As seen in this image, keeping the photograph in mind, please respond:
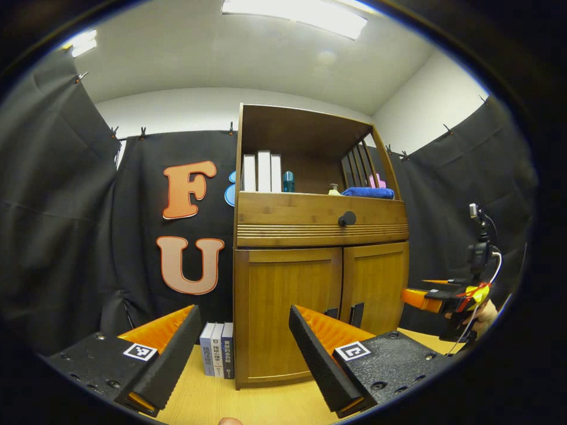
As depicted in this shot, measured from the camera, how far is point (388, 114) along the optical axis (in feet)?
6.221

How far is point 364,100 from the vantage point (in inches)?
75.60

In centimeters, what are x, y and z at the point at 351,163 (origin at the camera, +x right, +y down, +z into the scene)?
(36.9, -29.2, 93.2)

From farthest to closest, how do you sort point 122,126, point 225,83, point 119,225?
1. point 225,83
2. point 122,126
3. point 119,225

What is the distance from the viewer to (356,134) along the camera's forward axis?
0.801 meters

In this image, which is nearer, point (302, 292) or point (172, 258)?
point (302, 292)

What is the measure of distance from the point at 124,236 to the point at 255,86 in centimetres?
218.5

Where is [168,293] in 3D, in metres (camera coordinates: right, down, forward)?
(-0.521, 0.436, 0.685)

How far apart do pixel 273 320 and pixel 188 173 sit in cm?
79.8

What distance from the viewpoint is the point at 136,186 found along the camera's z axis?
719 mm

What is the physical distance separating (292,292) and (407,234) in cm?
44.0

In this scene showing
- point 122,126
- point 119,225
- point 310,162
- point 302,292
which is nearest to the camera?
point 302,292

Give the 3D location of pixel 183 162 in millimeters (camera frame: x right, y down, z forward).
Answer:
(-491, -295, 820)

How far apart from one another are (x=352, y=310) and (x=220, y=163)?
883 millimetres

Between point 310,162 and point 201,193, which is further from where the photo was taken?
point 310,162

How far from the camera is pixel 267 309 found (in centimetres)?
39.6

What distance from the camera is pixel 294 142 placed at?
0.862 m

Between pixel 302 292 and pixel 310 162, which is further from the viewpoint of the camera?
pixel 310 162

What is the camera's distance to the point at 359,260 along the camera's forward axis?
0.482m

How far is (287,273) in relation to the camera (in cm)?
42.9

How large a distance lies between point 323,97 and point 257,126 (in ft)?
6.102

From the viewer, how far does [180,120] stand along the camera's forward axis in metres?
1.404

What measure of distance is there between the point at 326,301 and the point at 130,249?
2.774 ft
